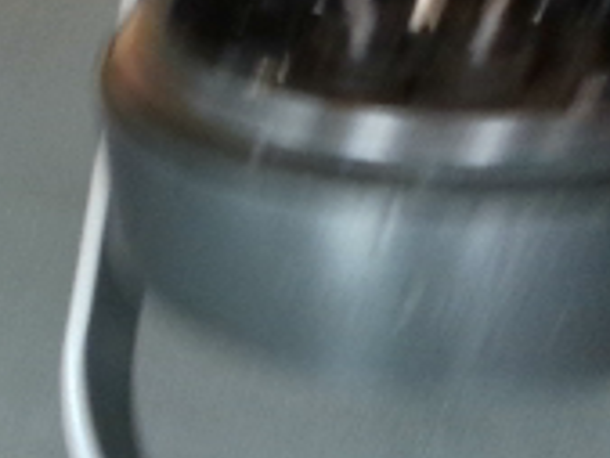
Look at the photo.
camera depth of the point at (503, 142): 139 mm
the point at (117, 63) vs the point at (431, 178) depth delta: 32 mm
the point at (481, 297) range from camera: 143 mm
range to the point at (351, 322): 147 mm
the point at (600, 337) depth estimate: 153 mm
